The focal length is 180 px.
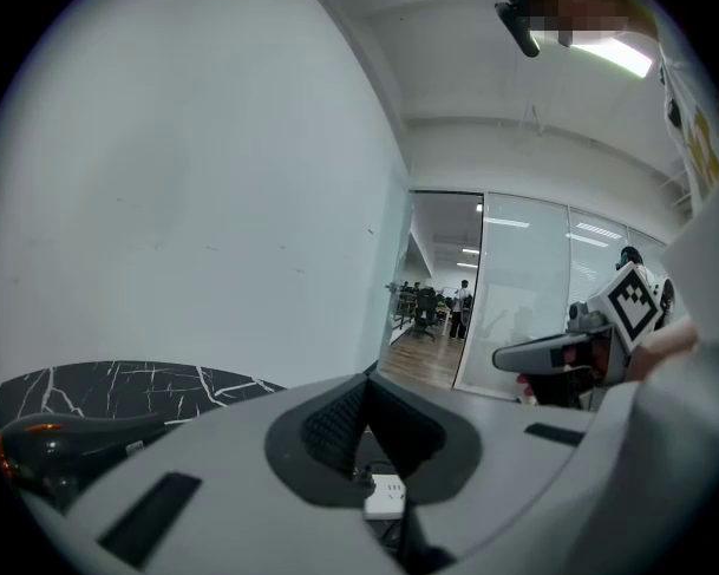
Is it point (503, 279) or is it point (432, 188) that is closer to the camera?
point (503, 279)

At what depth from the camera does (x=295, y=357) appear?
826mm

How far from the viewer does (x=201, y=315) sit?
1.390 feet

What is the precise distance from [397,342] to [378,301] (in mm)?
1798

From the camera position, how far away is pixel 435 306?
3.67m

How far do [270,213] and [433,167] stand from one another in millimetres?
2154

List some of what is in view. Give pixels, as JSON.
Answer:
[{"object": "dryer", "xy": [45, 442]}, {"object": "strip", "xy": [384, 495]}]

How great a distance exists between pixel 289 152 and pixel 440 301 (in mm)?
3921

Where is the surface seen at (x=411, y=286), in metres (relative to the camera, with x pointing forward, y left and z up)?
(3.988, -1.193, 0.028)

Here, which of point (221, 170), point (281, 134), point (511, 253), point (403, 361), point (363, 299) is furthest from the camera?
point (403, 361)

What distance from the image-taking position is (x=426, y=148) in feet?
6.17

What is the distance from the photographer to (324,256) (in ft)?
2.96

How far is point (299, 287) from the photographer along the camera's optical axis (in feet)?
2.58

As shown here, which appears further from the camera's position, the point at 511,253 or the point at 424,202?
the point at 424,202

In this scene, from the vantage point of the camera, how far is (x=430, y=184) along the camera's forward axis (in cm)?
188.9

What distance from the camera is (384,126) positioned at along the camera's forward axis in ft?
3.97

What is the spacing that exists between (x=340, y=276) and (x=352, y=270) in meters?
0.14

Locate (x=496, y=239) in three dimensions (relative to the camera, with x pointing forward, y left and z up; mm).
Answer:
(1627, -1495, 535)
